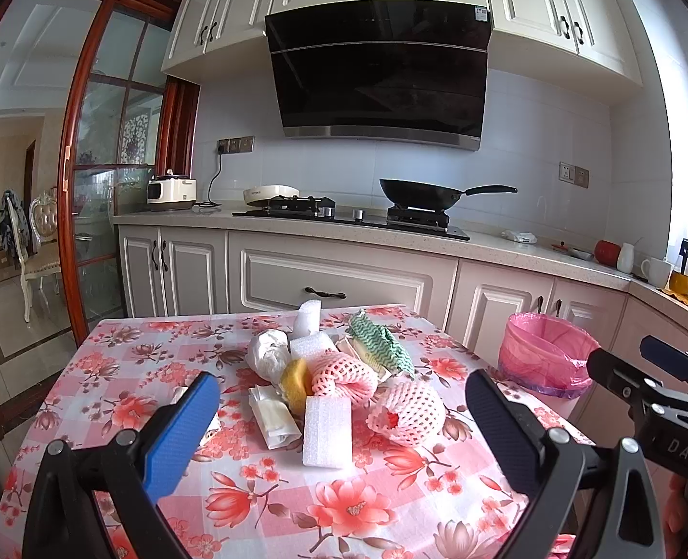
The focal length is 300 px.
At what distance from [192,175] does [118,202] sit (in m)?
0.510

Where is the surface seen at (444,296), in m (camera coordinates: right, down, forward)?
(0.278, 0.047, 0.793)

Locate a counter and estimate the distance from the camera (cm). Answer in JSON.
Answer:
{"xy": [345, 233], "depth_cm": 81.0}

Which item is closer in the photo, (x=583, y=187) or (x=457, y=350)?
(x=457, y=350)

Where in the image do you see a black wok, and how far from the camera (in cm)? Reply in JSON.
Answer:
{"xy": [416, 195], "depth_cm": 94.3}

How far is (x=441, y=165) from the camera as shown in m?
1.218

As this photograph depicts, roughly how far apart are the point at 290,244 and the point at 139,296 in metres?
0.910

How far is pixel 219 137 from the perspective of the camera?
1.506 metres

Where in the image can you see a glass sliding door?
(104, 190)

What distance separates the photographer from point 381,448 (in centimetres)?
31.9

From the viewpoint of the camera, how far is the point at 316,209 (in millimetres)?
1027

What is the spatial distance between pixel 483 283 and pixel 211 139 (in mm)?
1648

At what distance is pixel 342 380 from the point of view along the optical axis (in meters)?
0.357

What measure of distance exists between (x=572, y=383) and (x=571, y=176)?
1.127 m

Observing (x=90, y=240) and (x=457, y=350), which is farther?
(x=90, y=240)

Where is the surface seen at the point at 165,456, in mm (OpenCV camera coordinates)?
(-53, 51, 64)

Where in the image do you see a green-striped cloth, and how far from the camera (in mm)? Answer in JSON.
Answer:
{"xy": [383, 345], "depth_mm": 437}

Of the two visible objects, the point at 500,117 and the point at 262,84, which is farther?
the point at 262,84

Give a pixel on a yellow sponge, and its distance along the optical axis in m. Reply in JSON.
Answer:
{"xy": [294, 378], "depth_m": 0.347}

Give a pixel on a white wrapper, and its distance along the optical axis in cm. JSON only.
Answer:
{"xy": [272, 410], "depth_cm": 33.6}

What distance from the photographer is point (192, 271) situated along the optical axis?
1.050 m

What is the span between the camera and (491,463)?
11.16 inches

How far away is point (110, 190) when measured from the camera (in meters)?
1.221
